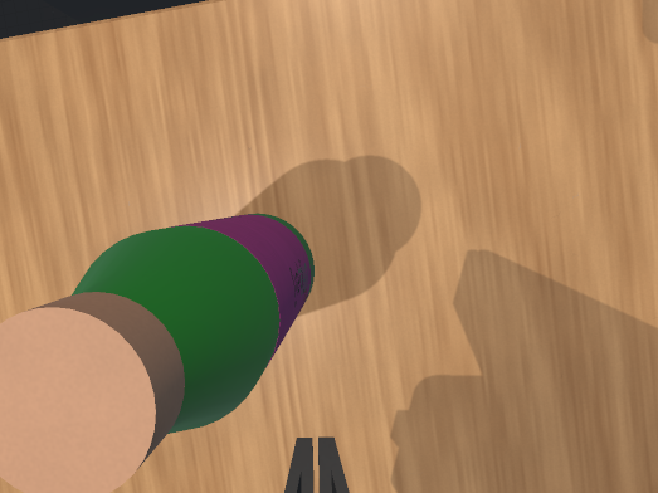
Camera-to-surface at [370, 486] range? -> 9.3 inches
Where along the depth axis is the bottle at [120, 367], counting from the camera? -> 3.2 inches
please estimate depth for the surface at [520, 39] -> 8.5 inches
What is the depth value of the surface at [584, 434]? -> 9.0 inches
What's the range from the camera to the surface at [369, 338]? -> 9.1 inches
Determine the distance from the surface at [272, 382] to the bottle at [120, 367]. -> 6.3 inches
